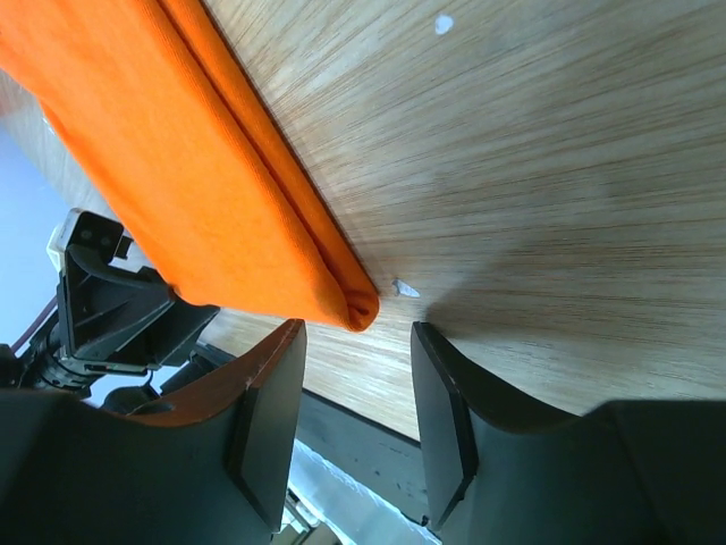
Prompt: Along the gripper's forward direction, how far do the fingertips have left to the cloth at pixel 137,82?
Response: approximately 7.5cm

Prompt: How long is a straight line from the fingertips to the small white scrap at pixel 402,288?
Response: approximately 2.0cm

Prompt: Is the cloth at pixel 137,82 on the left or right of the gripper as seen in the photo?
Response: left

